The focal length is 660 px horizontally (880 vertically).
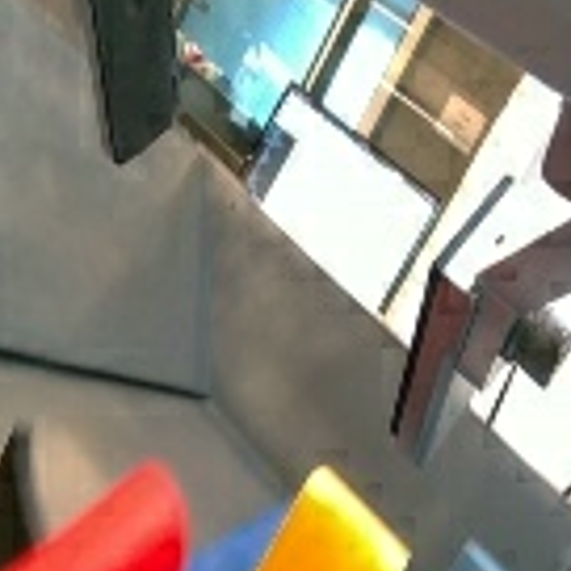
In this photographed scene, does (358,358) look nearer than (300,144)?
Yes

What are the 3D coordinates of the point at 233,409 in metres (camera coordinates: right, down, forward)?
(-0.052, 0.091, 0.635)

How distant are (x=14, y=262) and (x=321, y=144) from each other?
2212mm

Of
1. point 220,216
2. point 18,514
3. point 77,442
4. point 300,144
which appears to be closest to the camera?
point 18,514

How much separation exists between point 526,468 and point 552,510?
0.03 meters

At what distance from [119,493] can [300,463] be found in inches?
18.39

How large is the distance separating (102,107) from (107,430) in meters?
0.31

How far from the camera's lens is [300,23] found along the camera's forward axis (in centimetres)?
518.2

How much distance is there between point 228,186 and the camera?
0.70 meters

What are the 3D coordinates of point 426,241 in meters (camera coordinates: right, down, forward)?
(0.497, -0.112, 2.410)

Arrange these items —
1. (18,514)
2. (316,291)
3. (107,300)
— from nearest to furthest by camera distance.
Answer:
(18,514) → (107,300) → (316,291)

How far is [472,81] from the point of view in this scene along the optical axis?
190.55 inches

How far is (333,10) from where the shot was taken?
5.11m

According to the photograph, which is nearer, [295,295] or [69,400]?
[69,400]

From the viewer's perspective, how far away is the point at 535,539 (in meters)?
0.54

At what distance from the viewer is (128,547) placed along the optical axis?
139 mm

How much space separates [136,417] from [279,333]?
0.633 feet

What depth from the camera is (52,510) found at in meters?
0.32

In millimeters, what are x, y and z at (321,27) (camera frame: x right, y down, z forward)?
(256, -1438, 5126)

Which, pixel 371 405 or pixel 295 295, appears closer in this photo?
pixel 371 405

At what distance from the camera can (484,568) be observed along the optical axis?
38.3cm

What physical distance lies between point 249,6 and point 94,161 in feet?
16.44

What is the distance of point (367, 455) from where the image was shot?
589 mm
